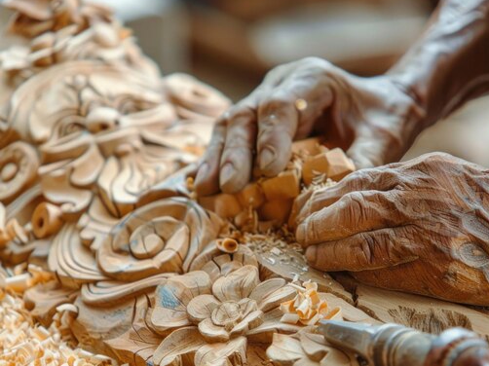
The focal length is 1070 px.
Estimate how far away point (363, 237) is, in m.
0.663
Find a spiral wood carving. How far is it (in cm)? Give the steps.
Location: (156, 239)
Opposite edges: (99, 264), (209, 217)
Span in pixels = √((209 - 99)² + (264 - 217)²) = 120 px
Real span ≈ 8.4 cm
Depth = focal length · real span / span in pixels = 1070 · 8.4 / 120 = 74.9 cm
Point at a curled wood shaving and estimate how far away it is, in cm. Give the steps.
Location: (308, 307)
Opposite edges: (280, 306), (340, 310)
Span in pixels = √((340 - 280)² + (310 - 306)²) = 60 px
Real span ≈ 3.7 cm
Depth = focal length · real span / span in pixels = 1070 · 3.7 / 60 = 66.0 cm
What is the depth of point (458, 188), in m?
0.657
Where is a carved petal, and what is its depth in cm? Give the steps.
Location: (177, 300)
Opposite edges: (154, 327), (201, 272)
Span in pixels = √((201 - 154)² + (327 - 272)²) = 72 px
Real span ≈ 4.7 cm
Depth = focal length · real span / span in pixels = 1070 · 4.7 / 72 = 69.8 cm
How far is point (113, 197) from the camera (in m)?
0.820
